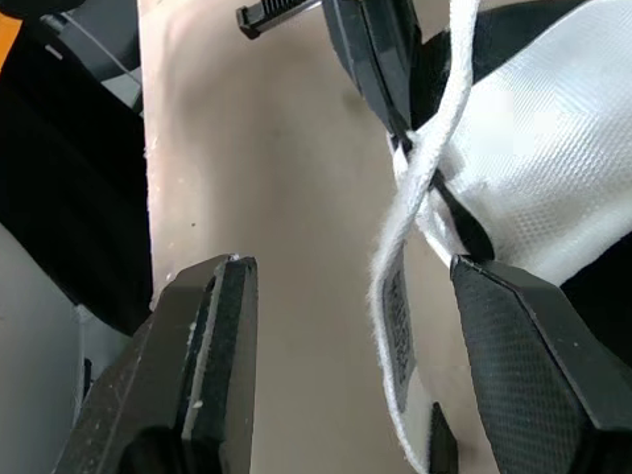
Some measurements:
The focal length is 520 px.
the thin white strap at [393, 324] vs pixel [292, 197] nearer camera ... the thin white strap at [393, 324]
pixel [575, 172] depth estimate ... 101 mm
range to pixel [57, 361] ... 229 mm
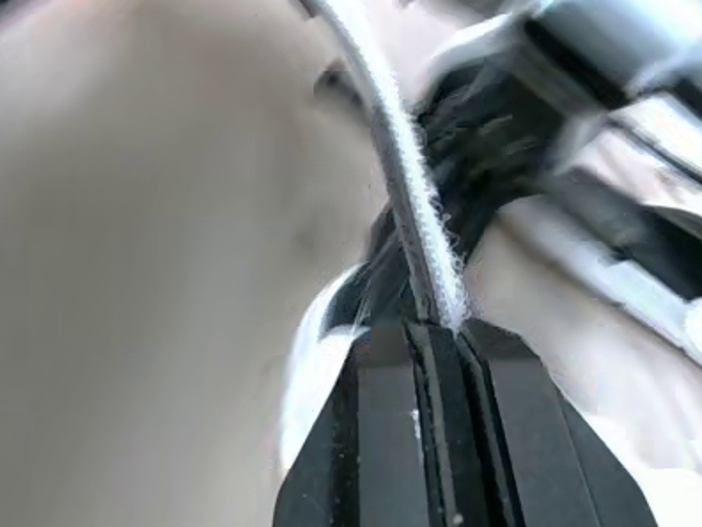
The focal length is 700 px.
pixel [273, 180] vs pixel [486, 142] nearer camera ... pixel [486, 142]
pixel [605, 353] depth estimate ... 325 mm
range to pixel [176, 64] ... 287 mm
